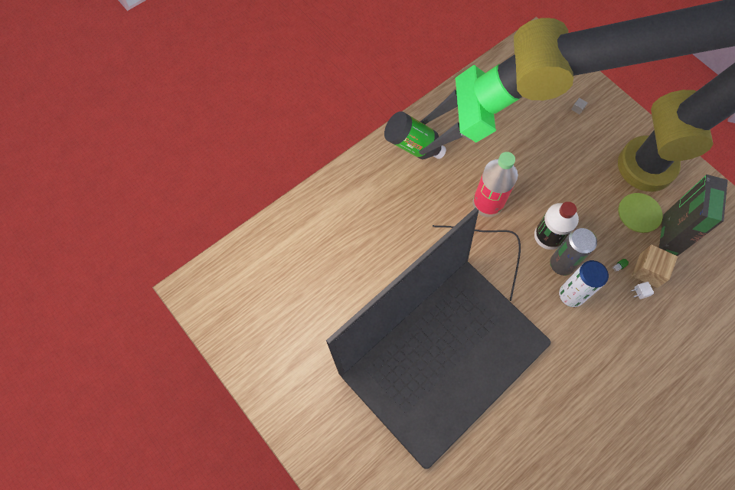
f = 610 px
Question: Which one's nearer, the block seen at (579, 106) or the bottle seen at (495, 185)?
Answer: the bottle

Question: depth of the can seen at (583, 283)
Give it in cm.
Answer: 112 centimetres

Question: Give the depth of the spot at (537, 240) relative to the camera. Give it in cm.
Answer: 129 centimetres

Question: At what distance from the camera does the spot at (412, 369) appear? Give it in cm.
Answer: 117 centimetres

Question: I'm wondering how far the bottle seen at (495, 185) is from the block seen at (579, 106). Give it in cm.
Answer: 37 centimetres

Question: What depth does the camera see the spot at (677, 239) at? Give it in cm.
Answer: 122 centimetres

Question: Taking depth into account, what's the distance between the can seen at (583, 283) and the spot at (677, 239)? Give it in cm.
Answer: 25 centimetres

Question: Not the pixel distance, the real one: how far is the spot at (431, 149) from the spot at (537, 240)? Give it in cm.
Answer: 29 centimetres

